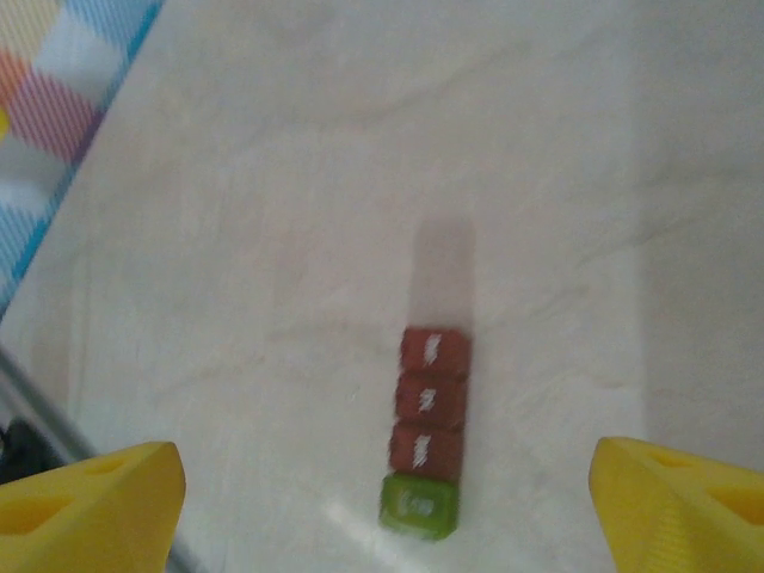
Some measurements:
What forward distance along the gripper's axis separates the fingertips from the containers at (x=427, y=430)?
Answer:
134 mm
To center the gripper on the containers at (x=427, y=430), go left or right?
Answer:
right
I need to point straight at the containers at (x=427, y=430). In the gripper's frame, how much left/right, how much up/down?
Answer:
27 mm to the right, 116 mm down
